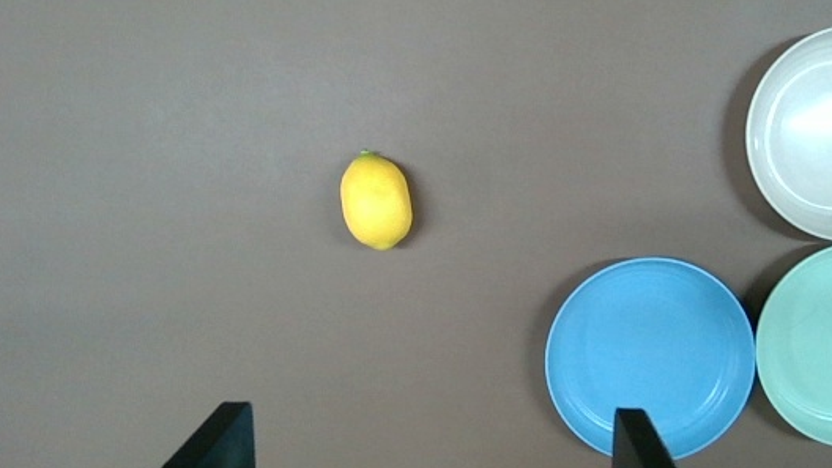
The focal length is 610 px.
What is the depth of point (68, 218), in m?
0.60
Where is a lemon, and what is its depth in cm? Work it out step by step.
Pixel: (375, 188)
Edges: (368, 151), (382, 249)
Span in the image = sqrt((382 - 368)**2 + (249 - 151)**2) = 99 px
Real span ~ 8.9 cm
Distance = focal length * real span / span in the image = 610 * 8.9 / 99 = 54.8 cm
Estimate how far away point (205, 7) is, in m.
0.58
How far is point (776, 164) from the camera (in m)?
0.57
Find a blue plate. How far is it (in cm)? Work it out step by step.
Pixel: (651, 334)
Edges: (546, 358), (754, 358)
Span in the image = 754 - 546 = 208 px
Real span ~ 19.5 cm
Distance = focal length * real span / span in the image = 610 * 19.5 / 208 = 57.2 cm
